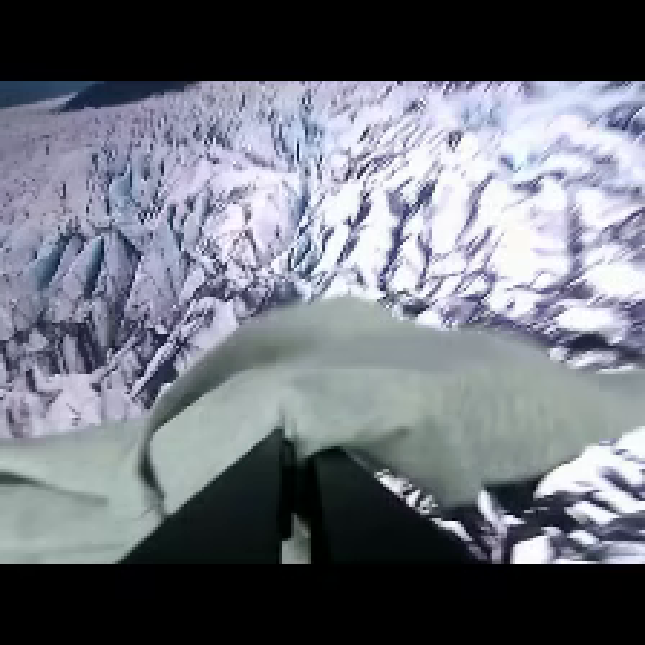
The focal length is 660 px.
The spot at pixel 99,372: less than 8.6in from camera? No
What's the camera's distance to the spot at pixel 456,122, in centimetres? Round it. 46cm
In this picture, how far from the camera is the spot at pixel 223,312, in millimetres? 508mm
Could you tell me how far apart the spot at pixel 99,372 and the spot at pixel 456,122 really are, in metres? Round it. 0.34m
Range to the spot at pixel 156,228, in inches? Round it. 22in
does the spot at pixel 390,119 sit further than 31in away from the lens No
